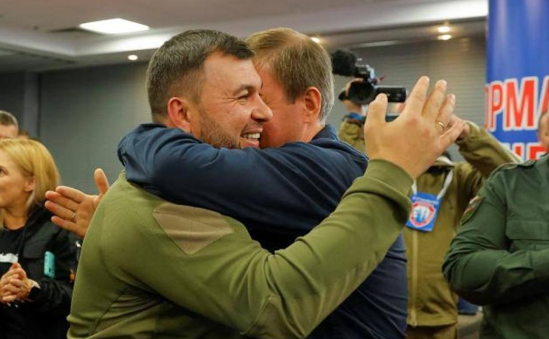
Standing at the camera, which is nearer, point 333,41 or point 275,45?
point 275,45

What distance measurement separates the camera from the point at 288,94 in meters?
1.34

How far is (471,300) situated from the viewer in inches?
68.6

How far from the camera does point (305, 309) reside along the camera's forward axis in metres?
0.97

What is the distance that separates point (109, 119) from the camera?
11.8m

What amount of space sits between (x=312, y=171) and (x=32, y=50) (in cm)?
1007

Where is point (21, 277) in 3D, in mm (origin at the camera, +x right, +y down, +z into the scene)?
(-909, 389, 2396)

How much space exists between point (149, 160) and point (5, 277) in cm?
159

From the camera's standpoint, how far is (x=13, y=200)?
106 inches

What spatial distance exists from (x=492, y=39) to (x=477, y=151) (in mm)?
1344

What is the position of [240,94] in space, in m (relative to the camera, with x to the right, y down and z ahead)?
(-0.06, -0.14, 1.22)

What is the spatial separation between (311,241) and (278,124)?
42 cm

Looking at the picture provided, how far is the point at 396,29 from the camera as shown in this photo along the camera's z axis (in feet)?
27.5

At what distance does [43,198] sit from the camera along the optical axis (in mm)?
2738

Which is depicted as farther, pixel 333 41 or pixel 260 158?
pixel 333 41

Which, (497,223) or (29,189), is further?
(29,189)

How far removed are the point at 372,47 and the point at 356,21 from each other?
0.97 metres

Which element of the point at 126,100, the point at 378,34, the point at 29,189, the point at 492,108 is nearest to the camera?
the point at 29,189

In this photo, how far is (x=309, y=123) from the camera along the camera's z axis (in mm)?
1369

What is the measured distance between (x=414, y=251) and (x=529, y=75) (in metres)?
1.18

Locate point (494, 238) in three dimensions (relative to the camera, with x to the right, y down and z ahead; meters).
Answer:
(0.58, 0.18, 1.76)

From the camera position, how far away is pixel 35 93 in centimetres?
1278

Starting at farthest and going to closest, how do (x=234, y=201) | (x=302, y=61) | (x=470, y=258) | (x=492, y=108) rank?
1. (x=492, y=108)
2. (x=470, y=258)
3. (x=302, y=61)
4. (x=234, y=201)
